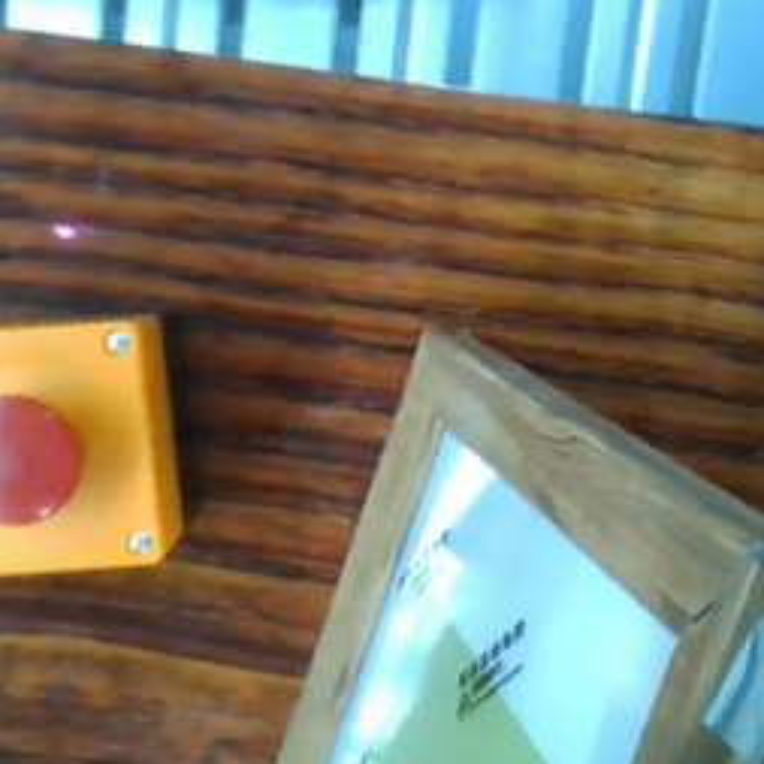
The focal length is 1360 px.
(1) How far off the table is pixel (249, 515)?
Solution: 0.0 cm
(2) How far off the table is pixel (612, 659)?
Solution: 20.4 cm
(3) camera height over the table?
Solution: 48.0 cm
